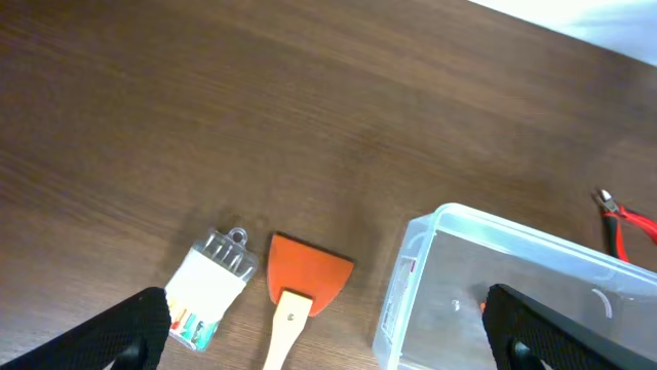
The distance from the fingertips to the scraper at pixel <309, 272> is 28 centimetres.
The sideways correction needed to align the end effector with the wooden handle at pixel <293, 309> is 4 centimetres left.
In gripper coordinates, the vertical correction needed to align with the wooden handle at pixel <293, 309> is 20 centimetres down.
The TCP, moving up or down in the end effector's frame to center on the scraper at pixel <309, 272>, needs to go 18 centimetres down.
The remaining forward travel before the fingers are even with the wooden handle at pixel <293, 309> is 19 centimetres.
